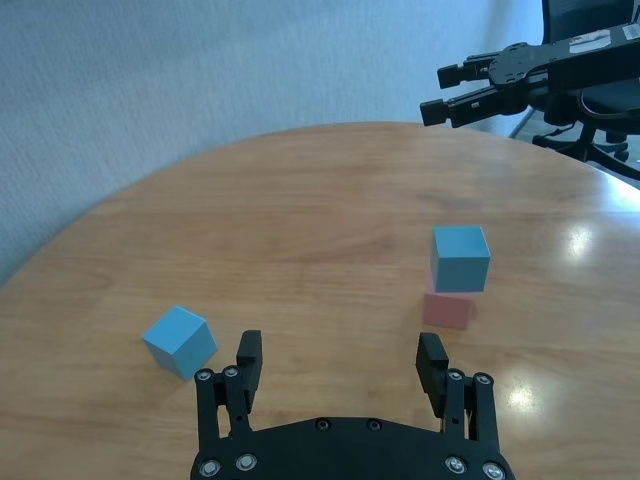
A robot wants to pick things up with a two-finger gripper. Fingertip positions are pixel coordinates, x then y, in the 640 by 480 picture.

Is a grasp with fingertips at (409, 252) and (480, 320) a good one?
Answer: Yes

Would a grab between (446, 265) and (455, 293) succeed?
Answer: No

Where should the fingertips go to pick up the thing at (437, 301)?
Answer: [[412, 278], [498, 281]]

